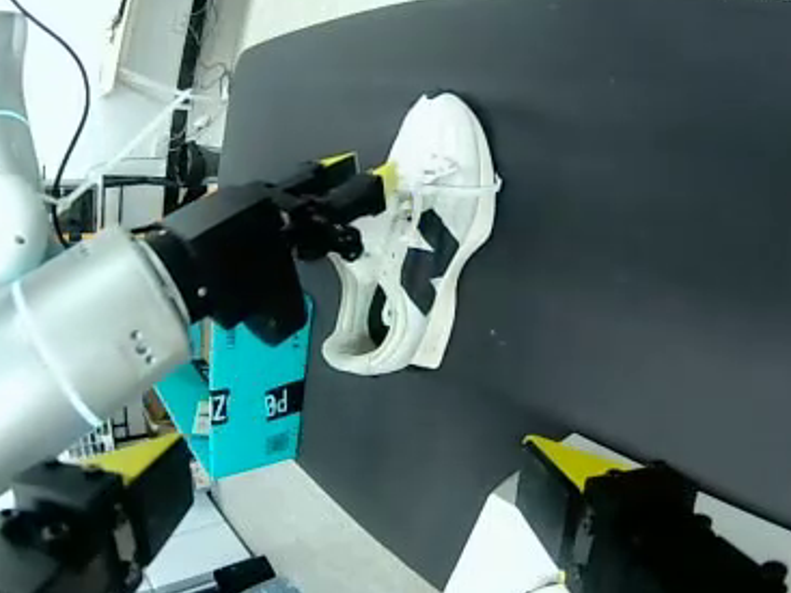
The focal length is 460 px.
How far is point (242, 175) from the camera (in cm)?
81.8
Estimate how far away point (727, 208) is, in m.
0.247
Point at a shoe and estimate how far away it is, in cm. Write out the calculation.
Pixel: (397, 305)
Endpoints: (361, 374), (464, 104)
Size in pixels = √((464 − 361)² + (374 − 104)²) = 289 px
Real size ≈ 27.6 cm
Depth = focal length × real size ÷ size in pixels = 460 × 27.6 ÷ 289 = 43.9 cm
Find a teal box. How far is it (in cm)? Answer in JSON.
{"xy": [236, 415], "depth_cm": 62.1}
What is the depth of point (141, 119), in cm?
289.8
